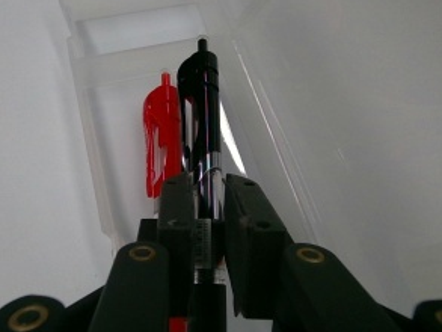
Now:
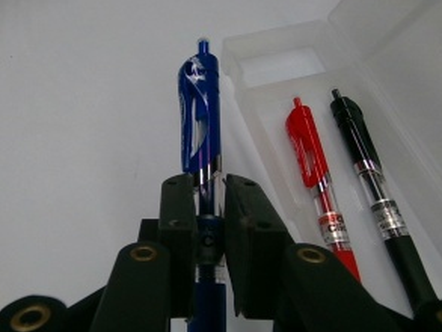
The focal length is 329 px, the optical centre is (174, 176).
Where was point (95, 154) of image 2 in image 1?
out of view
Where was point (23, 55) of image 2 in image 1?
out of view
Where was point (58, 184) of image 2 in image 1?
out of view
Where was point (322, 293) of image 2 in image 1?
on the gripper
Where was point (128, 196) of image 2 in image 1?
out of view
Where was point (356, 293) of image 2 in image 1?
on the gripper
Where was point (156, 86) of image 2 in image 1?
out of view
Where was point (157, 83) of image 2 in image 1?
out of view
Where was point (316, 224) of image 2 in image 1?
hidden
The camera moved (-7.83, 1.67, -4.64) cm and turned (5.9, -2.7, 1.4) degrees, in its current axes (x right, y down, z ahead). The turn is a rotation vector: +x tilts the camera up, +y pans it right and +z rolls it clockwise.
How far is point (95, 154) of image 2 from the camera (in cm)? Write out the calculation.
Match in image 1: out of view, so can't triangulate
Estimated depth ≈ 19.3 cm
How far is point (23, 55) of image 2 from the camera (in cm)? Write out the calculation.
Match in image 1: out of view, so can't triangulate
Estimated depth ≈ 22.8 cm
